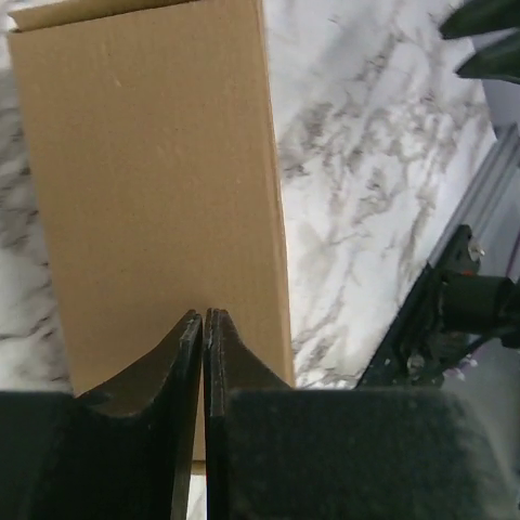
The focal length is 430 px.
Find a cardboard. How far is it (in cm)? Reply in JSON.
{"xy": [145, 92], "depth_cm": 14.8}
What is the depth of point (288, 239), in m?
0.31
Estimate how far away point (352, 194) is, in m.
0.36
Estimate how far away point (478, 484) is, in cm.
3.0
